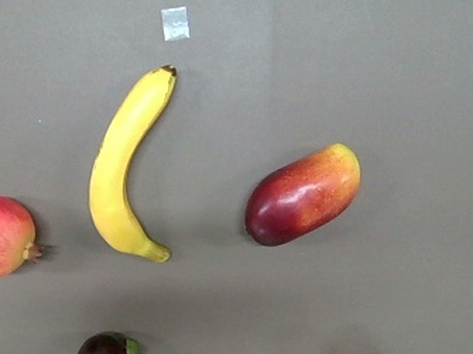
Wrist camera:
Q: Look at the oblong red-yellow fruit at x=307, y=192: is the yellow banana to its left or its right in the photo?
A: left
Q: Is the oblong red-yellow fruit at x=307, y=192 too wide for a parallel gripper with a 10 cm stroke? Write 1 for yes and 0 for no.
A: 0
